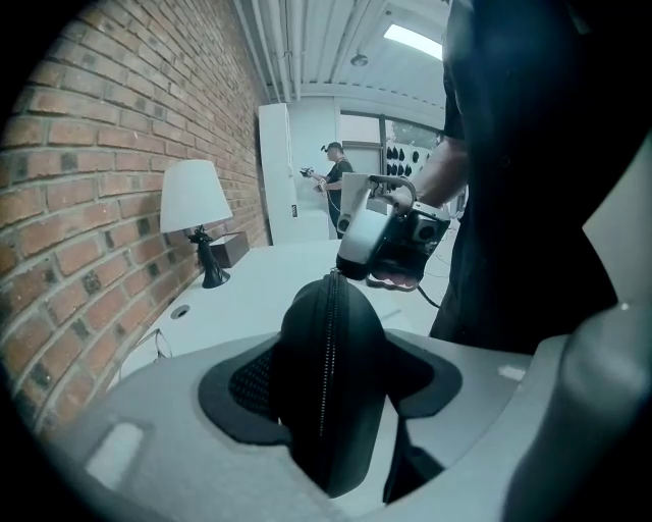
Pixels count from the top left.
Quick sanity check: the lamp at pixel column 196, row 199 more than 70 cm out from the camera? True or false?
False.
Quick sanity check: the point at column 344, row 144 more than 460 cm out from the camera? True or false?
False.
Quick sanity check: the point at column 243, row 334 more than 38 cm out from the camera? True or false?
False.
Quick sanity check: the point at column 326, row 197 more than 490 cm out from the camera? True or false?
False.
Quick sanity check: the point at column 187, row 294 more than 59 cm out from the camera? True or false?
False.
Quick sanity check: the point at column 289, row 167 more than 300 cm out from the camera? True or false?
False.
the camera and the point at column 269, row 239 more than 82 cm apart? True or false?
True.
What's the distance from my viewpoint to the point at column 433, row 349, in cm?
6.6 cm.
